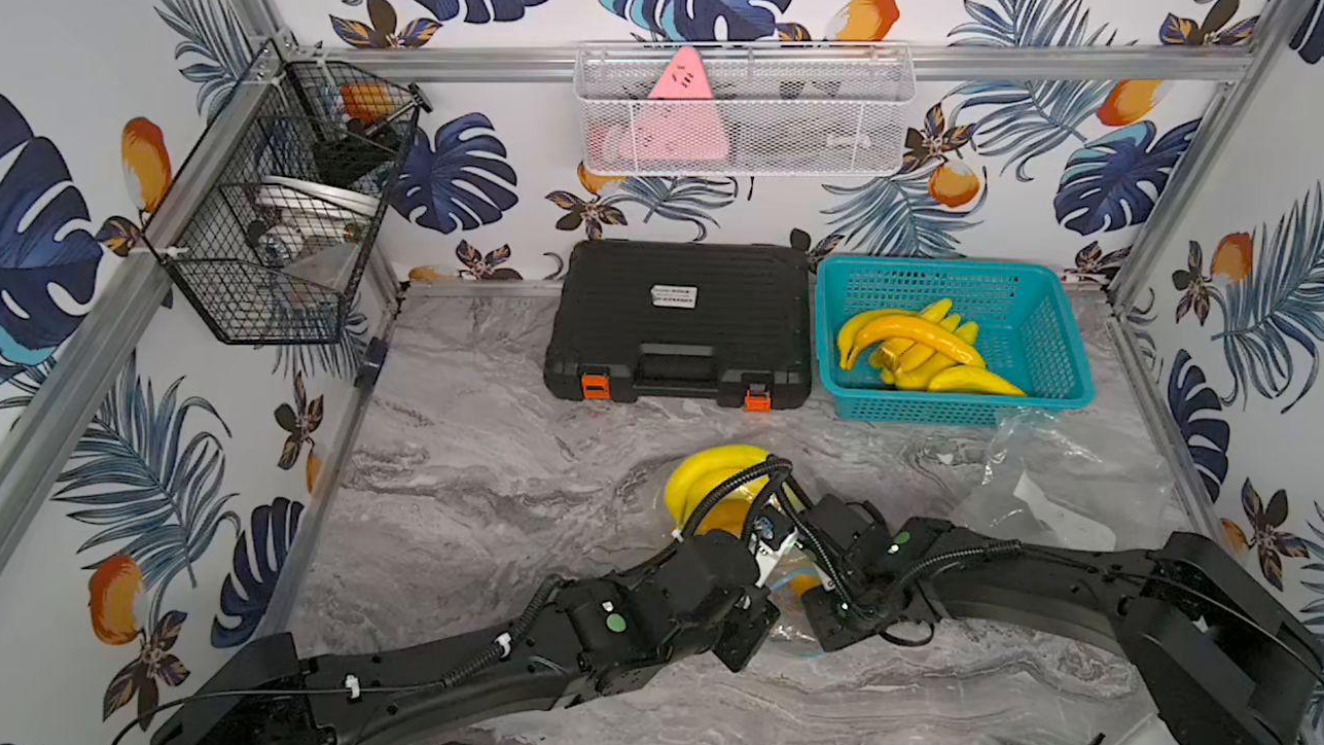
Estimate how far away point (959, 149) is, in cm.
108.0
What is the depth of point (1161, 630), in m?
0.457
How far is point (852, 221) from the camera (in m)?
1.188
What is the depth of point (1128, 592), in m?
0.495
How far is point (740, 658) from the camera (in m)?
0.707
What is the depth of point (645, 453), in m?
1.047
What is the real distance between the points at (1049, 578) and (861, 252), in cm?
76.9
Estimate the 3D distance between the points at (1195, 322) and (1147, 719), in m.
0.722
